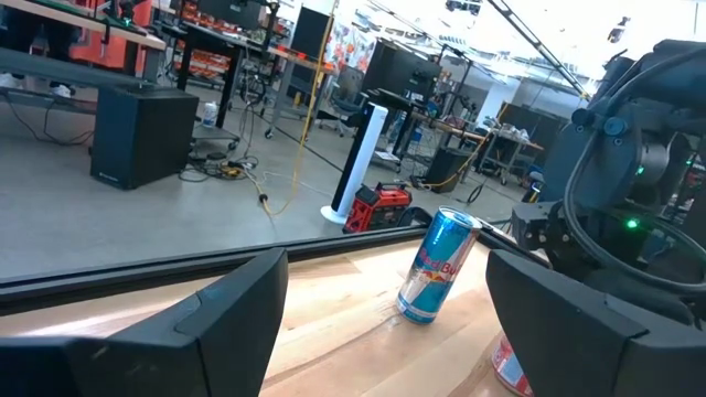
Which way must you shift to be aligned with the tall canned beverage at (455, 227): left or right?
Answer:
Right.
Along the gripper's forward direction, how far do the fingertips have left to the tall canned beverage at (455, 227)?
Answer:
Around 0.251 m.
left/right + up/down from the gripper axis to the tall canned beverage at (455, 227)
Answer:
0.094 m right / 0.099 m down.
